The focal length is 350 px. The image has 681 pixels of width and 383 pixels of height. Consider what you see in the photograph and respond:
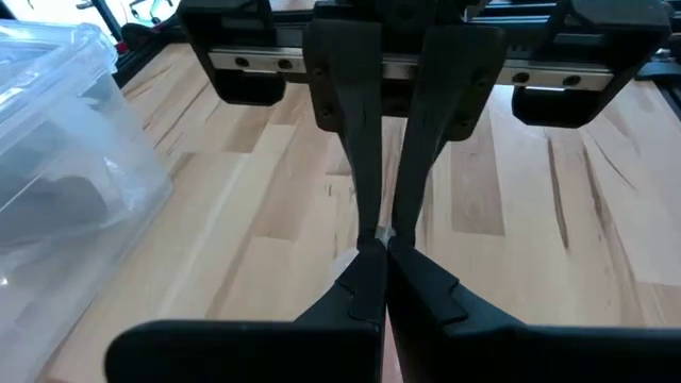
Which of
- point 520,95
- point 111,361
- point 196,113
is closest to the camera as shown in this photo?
point 111,361

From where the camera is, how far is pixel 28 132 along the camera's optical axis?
0.209 metres

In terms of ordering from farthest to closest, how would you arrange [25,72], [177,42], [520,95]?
1. [177,42]
2. [25,72]
3. [520,95]

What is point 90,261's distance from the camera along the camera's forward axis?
0.311 m

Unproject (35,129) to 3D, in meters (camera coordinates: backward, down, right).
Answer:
(-0.218, -0.042, -0.197)

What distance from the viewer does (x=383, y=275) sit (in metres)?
0.078

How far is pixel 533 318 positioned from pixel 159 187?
0.354 metres

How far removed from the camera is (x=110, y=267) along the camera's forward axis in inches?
12.10

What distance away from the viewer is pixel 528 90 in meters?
0.167

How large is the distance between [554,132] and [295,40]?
12.77 inches

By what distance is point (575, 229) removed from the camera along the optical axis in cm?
28.4

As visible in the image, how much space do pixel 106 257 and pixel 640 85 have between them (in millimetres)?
599

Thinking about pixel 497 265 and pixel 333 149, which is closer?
pixel 497 265

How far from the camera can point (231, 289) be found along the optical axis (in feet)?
0.923

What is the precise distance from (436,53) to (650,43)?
7.7 centimetres

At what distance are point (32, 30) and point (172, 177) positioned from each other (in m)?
0.166

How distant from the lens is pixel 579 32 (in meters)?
0.134

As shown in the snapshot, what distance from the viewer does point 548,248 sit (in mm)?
276

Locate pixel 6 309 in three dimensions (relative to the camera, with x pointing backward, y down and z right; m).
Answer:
(-0.291, 0.097, -0.287)

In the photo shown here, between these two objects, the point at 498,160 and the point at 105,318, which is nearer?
the point at 105,318

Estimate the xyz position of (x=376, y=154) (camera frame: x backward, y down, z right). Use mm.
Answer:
(-120, -14, 11)

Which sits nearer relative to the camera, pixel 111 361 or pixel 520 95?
pixel 111 361
